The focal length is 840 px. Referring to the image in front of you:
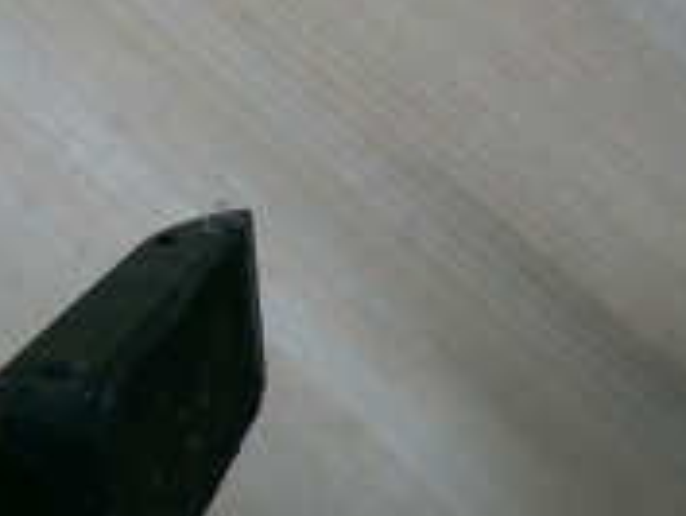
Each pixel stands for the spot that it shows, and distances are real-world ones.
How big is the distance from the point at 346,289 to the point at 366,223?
1.1cm

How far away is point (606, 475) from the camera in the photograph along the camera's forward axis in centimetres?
13.0

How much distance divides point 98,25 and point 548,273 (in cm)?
9.0

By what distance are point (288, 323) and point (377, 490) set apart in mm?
31

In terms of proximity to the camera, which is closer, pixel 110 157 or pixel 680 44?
pixel 680 44

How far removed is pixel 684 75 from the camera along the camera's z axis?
5.01 inches

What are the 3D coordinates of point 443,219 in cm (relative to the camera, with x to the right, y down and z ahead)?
(1.7, -0.6, 13.8)

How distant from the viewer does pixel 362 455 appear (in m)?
0.14

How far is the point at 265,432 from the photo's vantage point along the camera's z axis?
0.15 meters

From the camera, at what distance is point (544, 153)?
133 millimetres

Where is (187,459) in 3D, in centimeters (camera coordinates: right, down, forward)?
(-1.4, 1.9, 8.5)

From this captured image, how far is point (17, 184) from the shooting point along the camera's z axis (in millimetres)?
159

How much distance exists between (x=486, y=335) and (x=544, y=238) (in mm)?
18

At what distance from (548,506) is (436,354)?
30 mm

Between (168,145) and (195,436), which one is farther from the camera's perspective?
(168,145)

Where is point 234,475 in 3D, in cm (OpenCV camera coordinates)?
(-1.7, 3.6, 14.7)

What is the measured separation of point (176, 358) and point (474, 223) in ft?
0.22

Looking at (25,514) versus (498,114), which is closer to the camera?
(25,514)

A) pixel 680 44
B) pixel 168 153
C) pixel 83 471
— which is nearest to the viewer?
pixel 83 471

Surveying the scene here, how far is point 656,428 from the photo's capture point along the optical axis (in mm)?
128

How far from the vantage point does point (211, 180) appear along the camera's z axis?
149 mm

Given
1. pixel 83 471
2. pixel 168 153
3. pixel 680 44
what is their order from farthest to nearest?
pixel 168 153
pixel 680 44
pixel 83 471

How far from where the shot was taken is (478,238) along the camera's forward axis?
0.447ft
